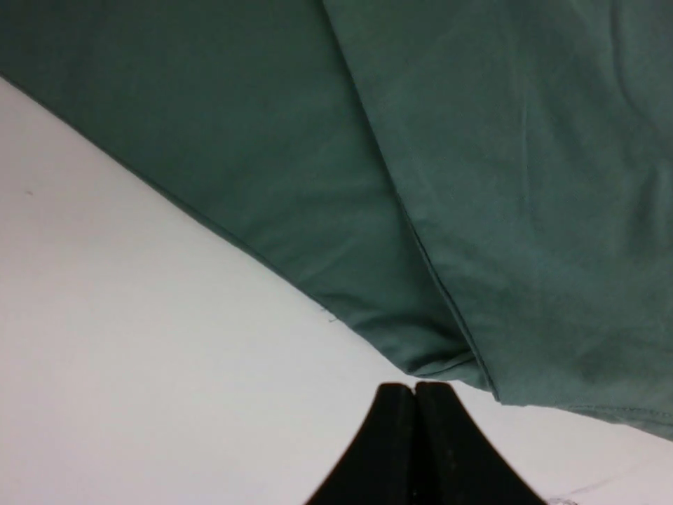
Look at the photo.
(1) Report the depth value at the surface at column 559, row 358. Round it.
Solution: Close to 8 inches.
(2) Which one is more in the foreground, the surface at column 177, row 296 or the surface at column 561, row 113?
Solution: The surface at column 561, row 113 is in front.
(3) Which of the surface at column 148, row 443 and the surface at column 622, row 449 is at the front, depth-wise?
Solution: The surface at column 622, row 449 is closer to the camera.
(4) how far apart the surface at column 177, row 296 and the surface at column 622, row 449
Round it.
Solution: The distance is about 7 inches.
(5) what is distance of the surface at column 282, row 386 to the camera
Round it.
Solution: Maybe 10 inches.
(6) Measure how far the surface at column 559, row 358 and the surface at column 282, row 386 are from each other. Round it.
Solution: Roughly 4 inches.
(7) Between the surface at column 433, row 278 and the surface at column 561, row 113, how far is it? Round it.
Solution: Approximately 3 inches.
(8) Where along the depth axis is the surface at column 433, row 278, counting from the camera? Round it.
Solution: Around 9 inches.
